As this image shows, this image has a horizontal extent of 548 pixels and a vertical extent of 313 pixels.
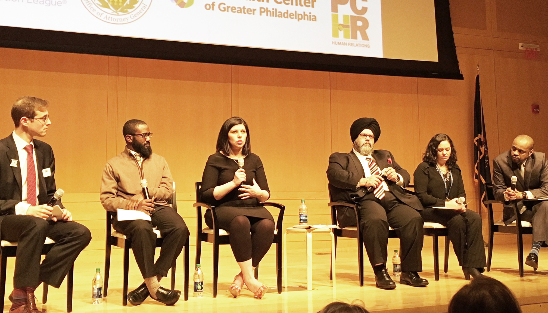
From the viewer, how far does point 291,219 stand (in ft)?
19.2

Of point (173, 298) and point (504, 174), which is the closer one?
point (173, 298)

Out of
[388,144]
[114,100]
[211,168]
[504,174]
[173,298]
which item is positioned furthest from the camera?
[388,144]

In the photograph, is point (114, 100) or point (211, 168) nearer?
point (211, 168)

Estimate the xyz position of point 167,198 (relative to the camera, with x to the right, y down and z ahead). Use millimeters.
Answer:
(-693, 275, 3410)

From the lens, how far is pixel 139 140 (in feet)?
11.1

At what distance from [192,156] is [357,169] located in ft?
7.08

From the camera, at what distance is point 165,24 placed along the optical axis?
5.04m

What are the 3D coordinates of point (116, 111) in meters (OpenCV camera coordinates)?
(-1.57, -0.45, 5.24)

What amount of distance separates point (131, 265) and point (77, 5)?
2.40 m

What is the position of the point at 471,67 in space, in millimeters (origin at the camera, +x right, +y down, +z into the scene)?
(2534, -1144, 6727)

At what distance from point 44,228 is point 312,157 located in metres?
3.68

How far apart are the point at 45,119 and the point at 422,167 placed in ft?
8.90

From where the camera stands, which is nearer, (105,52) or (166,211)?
(166,211)

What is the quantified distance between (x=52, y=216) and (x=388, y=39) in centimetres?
431

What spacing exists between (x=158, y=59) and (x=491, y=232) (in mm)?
3375

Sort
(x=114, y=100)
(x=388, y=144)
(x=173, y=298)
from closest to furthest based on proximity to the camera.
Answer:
(x=173, y=298) < (x=114, y=100) < (x=388, y=144)

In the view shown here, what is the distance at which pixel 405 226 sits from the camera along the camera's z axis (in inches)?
144

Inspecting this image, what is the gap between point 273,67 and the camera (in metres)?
5.54

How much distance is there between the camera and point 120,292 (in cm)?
345

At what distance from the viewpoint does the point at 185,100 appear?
553 cm

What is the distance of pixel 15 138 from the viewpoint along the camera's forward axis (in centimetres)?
296

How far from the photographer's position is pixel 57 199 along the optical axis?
2.88 meters
